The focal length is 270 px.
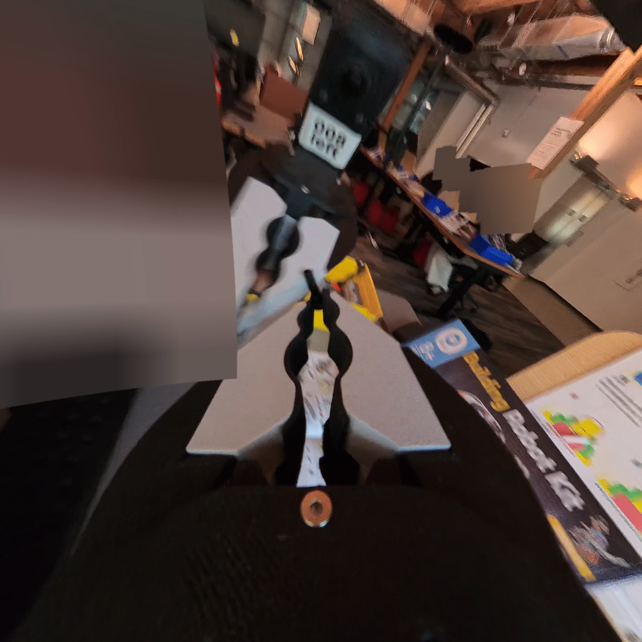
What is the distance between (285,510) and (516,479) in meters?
0.049

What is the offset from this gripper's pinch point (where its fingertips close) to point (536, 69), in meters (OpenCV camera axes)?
(3.374, -3.936, 4.068)

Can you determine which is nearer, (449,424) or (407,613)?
(407,613)

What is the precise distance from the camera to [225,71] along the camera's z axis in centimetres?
161.3

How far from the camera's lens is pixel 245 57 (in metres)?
4.456

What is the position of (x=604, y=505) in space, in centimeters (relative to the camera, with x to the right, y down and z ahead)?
(33.1, 21.6, 31.5)

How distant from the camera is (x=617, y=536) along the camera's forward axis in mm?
250

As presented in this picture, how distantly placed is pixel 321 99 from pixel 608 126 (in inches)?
276.10

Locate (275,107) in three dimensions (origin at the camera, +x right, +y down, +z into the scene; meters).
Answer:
(-0.406, -1.886, 2.379)

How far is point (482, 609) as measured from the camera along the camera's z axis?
0.039m

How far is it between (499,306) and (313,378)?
4280mm

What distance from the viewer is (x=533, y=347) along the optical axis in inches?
130.81

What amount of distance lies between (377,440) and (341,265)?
26.88 inches

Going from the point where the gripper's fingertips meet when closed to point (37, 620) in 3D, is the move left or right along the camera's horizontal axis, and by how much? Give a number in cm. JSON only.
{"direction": "left", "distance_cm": 4.2}

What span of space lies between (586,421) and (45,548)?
23.30 inches

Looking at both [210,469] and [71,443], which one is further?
[71,443]

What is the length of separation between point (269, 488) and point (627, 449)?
47.3 centimetres

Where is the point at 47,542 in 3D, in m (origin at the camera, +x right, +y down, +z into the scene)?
(-0.231, 0.187, 0.228)

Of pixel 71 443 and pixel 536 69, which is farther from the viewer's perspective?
pixel 536 69

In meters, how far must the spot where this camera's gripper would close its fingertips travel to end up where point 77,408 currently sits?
0.328

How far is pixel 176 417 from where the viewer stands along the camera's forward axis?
7.2cm

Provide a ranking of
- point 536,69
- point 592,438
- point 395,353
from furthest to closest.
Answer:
1. point 536,69
2. point 592,438
3. point 395,353

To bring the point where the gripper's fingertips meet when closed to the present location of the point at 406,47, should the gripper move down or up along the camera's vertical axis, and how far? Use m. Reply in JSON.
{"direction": "up", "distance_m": 0.127}

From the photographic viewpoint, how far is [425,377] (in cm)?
8.4

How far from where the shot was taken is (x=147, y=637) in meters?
0.037

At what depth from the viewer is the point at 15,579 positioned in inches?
8.20

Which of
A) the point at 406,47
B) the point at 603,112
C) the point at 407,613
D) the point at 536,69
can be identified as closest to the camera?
the point at 407,613
